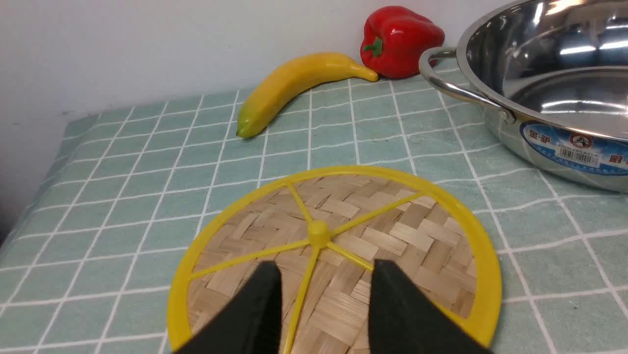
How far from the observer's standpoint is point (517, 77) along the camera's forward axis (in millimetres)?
440

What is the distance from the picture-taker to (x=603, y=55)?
434 mm

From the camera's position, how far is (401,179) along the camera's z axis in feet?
1.164

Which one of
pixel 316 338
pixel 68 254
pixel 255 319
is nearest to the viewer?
pixel 255 319

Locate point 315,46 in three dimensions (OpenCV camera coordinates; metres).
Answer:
(0.000, -0.168, 0.549)

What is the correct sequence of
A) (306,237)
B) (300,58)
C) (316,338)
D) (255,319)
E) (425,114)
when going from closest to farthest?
(255,319), (316,338), (306,237), (425,114), (300,58)

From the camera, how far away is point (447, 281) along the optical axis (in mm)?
267

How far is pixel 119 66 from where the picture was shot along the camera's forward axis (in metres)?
0.563

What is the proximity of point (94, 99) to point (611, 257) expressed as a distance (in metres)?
0.595

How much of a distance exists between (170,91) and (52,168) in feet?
0.553

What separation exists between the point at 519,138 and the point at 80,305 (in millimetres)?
353

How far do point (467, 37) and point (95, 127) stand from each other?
0.454 meters

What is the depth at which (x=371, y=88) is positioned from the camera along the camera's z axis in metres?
0.513

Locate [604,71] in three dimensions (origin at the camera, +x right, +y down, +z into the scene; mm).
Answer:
(280, -108, 431)

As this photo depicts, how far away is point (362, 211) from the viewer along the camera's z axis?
1.039ft

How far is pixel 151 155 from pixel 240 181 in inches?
5.13

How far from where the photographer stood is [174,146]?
1.618 ft

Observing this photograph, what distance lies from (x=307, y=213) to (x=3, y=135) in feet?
1.769

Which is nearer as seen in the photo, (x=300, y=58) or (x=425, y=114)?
(x=425, y=114)

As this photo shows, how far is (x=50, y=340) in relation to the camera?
31.3cm

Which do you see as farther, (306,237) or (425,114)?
(425,114)

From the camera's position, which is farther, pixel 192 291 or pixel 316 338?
pixel 192 291

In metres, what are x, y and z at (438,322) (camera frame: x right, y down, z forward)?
(0.023, 0.026, 0.084)
